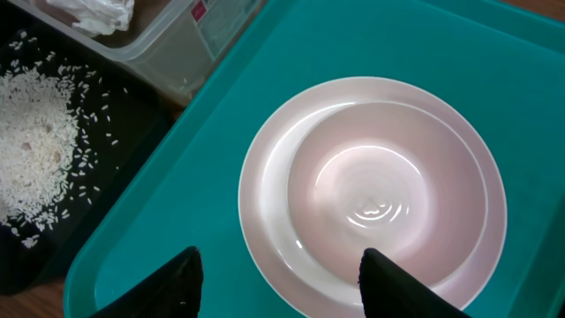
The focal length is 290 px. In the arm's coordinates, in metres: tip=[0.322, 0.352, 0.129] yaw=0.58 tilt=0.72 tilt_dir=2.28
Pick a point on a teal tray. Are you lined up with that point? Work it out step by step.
Teal tray: pixel (475, 49)
Going straight down, the gripper lands at: (300, 251)
Gap right in the picture ~ 0.157 m
Gap up in the picture ~ 0.171 m
Picture right, in the arm's axes = (cos(yaw), sin(yaw)) = (cos(0.58), sin(0.58)) = (0.836, 0.548)
Picture up, in the arm's axes = (-sin(yaw), cos(yaw)) = (-0.548, 0.836)
Move = gap right * picture right + gap up * picture up = 0.157 * (0.836, 0.548) + 0.171 * (-0.548, 0.836) = (0.038, 0.229) m
Goal = tip + move = (0.322, 0.352) + (0.038, 0.229) = (0.360, 0.581) m
Distance to move = sqrt(0.038**2 + 0.229**2) = 0.232 m
Lined up (within 0.02 m)? 0.232 >= 0.02, so no
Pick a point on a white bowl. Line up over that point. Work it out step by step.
White bowl: pixel (380, 160)
Going straight down, the gripper lands at: (300, 251)
Gap right in the picture ~ 0.065 m
Gap up in the picture ~ 0.070 m
Picture right, in the arm's axes = (cos(yaw), sin(yaw)) = (cos(0.58), sin(0.58)) = (0.836, 0.548)
Picture up, in the arm's axes = (-sin(yaw), cos(yaw)) = (-0.548, 0.836)
Move = gap right * picture right + gap up * picture up = 0.065 * (0.836, 0.548) + 0.070 * (-0.548, 0.836) = (0.016, 0.094) m
Goal = tip + move = (0.322, 0.352) + (0.016, 0.094) = (0.338, 0.446) m
Distance to move = sqrt(0.016**2 + 0.094**2) = 0.095 m
Lined up already (within 0.02 m)? 0.095 >= 0.02, so no
